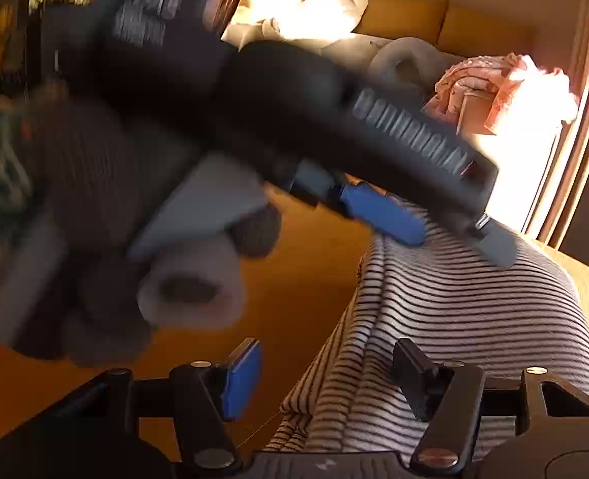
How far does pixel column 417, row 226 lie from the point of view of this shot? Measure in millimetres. 202 millimetres.
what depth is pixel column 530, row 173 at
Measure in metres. 0.721 metres.
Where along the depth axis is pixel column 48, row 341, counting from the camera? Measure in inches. 4.2 inches.
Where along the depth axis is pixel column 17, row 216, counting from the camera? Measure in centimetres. 9.7 centimetres.
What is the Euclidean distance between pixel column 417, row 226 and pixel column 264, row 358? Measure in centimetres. 11.8 centimetres.
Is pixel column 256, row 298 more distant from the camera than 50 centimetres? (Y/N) N.
